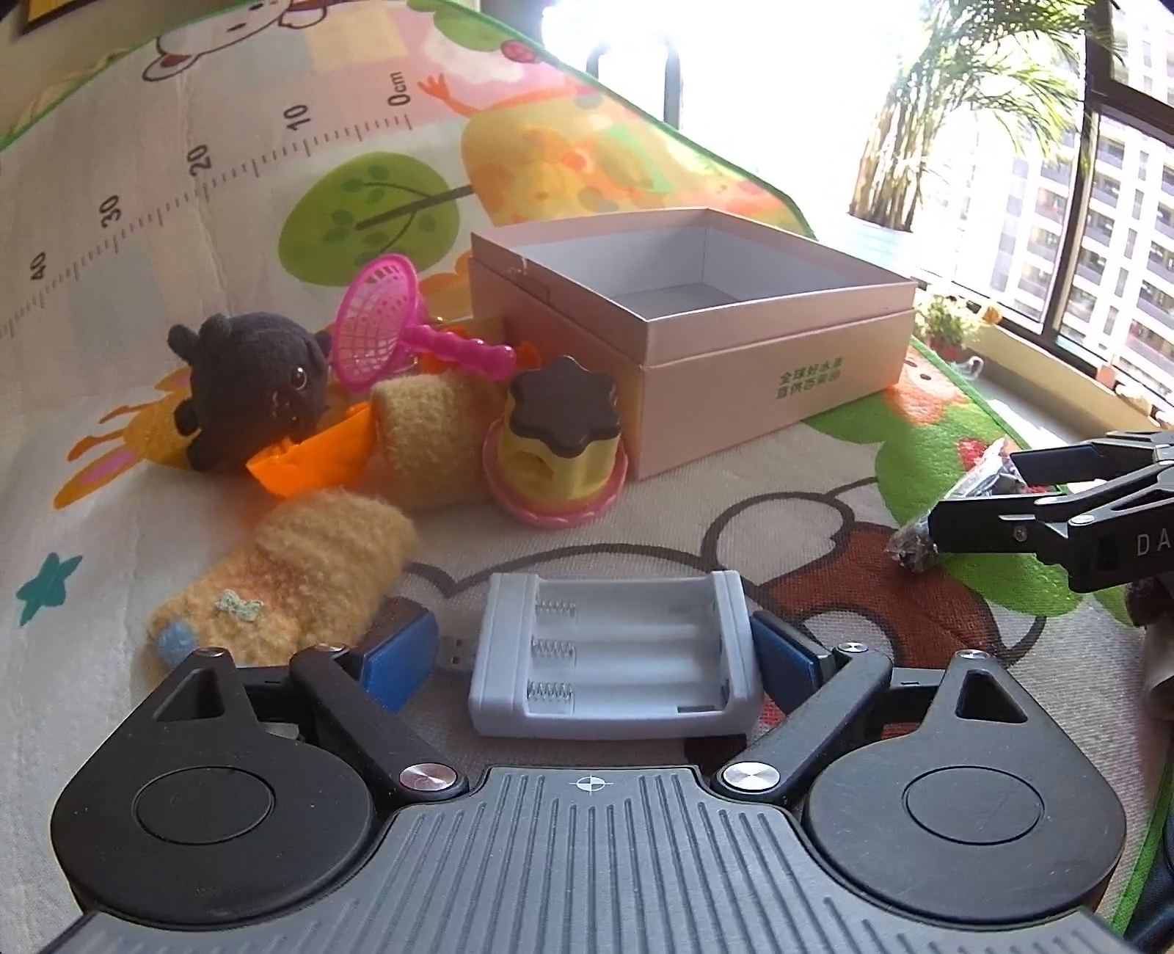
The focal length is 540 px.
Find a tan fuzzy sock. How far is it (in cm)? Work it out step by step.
Pixel: (434, 422)
Opposite edges: (379, 447), (485, 435)
Size in pixels = √((485 − 379)² + (447 − 435)²) = 107 px
Physical size ≈ 4.2 cm
Depth = focal length × physical size ÷ size in pixels = 540 × 4.2 ÷ 107 = 21.2 cm
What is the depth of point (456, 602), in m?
0.173
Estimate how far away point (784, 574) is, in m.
0.178
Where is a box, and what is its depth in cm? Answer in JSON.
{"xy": [731, 329], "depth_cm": 20.1}
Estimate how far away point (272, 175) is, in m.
0.370
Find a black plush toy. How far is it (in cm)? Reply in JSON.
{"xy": [258, 369], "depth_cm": 20.1}
